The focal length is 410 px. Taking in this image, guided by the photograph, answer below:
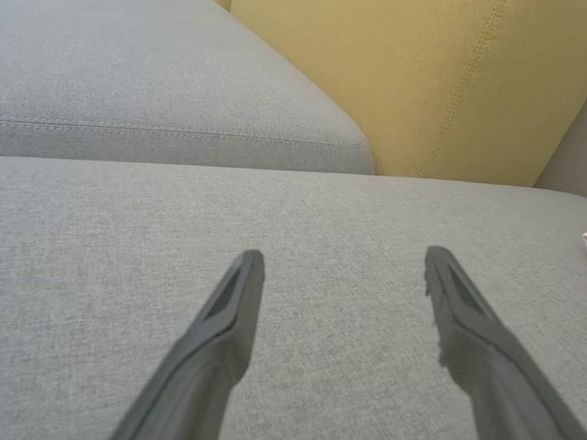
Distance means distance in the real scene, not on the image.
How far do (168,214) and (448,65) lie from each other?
1.510 ft

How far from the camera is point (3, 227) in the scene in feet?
0.73

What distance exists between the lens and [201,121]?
50.3cm

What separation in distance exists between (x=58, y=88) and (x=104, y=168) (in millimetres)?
209

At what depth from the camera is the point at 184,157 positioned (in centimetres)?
48.9

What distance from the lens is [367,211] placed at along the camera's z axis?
1.054 ft

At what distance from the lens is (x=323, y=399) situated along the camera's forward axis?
16.9 centimetres

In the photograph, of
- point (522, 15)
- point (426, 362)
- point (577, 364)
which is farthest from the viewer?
point (522, 15)

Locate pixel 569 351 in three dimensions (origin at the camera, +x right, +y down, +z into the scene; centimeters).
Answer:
(16.2, 7.8, 22.2)

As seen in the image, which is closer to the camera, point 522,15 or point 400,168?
point 522,15

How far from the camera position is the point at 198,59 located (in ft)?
2.00

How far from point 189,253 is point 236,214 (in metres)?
0.06

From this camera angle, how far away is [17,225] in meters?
0.23

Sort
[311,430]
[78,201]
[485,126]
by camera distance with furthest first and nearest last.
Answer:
[485,126], [78,201], [311,430]

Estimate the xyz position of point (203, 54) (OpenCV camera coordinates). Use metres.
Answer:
(-0.133, -0.249, 0.641)

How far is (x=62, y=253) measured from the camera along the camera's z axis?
0.697 feet

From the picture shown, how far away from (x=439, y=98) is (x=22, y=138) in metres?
0.50

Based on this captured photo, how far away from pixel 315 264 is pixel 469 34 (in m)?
0.45

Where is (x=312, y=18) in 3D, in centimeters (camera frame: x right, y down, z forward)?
(4.3, -42.9, 88.0)

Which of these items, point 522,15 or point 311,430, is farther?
point 522,15

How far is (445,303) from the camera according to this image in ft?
0.27

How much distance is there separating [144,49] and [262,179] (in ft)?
1.19

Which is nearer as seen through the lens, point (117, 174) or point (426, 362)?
point (426, 362)
